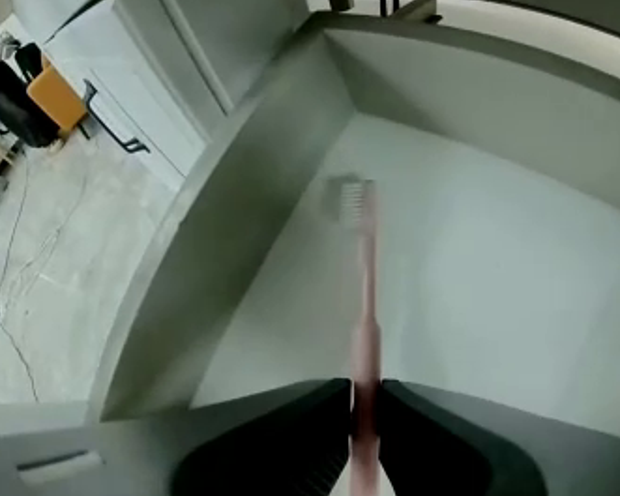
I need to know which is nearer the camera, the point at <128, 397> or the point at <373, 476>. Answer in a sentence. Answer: Of the point at <128, 397> and the point at <373, 476>, the lower depth value goes to the point at <373, 476>.
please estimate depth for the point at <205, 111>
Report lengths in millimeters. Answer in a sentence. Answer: The estimated depth of the point at <205, 111> from the camera is 127 mm.
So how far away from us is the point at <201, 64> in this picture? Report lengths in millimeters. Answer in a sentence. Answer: From where the picture was taken, the point at <201, 64> is about 109 mm away.
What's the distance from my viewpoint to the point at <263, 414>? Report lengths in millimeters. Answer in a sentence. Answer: The point at <263, 414> lies at roughly 75 mm from the camera.
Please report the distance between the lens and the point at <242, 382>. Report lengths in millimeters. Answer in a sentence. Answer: In this image, the depth of the point at <242, 382> is roughly 146 mm.
